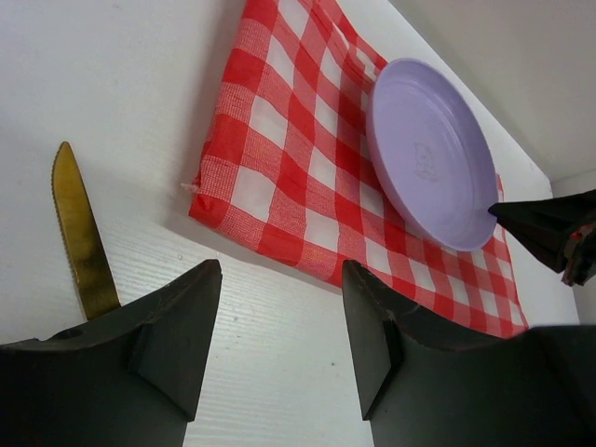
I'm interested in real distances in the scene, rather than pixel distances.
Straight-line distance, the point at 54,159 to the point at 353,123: 24.4 cm.
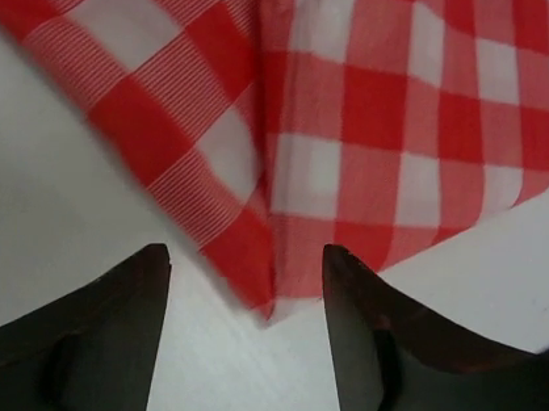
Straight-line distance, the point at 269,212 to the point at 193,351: 6.7 cm.
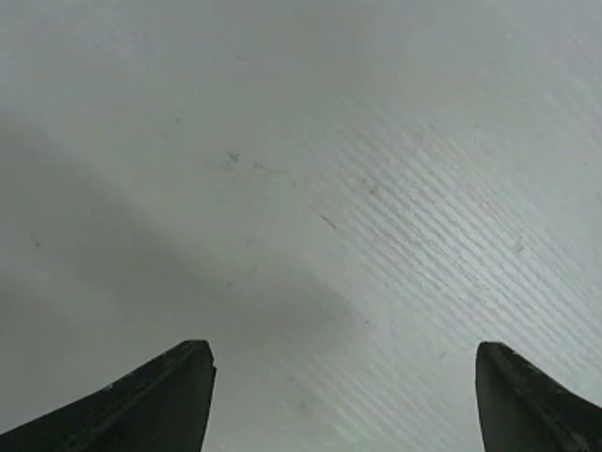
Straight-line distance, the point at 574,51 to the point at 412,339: 10.2 cm.
